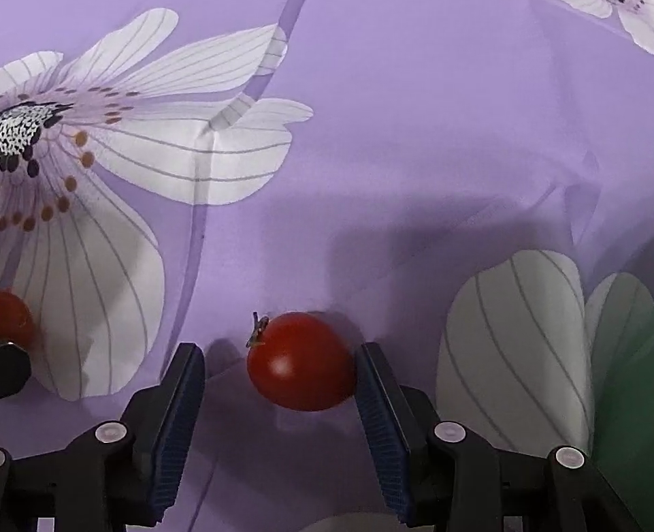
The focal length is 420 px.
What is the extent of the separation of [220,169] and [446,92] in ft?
0.39

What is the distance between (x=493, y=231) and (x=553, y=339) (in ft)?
0.13

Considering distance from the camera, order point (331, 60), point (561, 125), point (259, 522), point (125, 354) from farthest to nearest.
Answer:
1. point (331, 60)
2. point (561, 125)
3. point (125, 354)
4. point (259, 522)

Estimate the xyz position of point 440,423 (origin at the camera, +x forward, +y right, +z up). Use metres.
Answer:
(0.083, 0.025, -0.034)

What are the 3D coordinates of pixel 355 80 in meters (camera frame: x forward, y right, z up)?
(0.185, 0.015, 0.088)

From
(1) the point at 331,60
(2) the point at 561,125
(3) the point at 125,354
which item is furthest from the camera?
(1) the point at 331,60

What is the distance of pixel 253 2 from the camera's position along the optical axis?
0.22 meters

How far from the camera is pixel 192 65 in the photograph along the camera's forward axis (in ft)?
0.62

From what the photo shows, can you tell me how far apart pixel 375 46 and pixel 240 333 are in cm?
16.3

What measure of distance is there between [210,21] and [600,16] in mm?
317

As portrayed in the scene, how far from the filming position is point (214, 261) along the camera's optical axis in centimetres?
13.8

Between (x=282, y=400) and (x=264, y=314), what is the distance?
0.03 meters

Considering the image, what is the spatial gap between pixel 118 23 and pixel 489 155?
0.23m

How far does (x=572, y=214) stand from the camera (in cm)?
12.4

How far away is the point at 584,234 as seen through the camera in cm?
14.5

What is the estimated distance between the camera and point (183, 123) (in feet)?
0.44

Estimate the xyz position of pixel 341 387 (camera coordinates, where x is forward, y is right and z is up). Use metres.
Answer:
(0.112, 0.004, -0.034)

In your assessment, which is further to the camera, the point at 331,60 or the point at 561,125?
the point at 331,60

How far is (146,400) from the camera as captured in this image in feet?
0.29

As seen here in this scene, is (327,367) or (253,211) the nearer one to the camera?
(327,367)

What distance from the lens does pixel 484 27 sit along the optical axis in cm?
21.4

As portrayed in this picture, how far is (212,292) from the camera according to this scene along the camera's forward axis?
0.14m

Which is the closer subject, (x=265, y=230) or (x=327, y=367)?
(x=327, y=367)
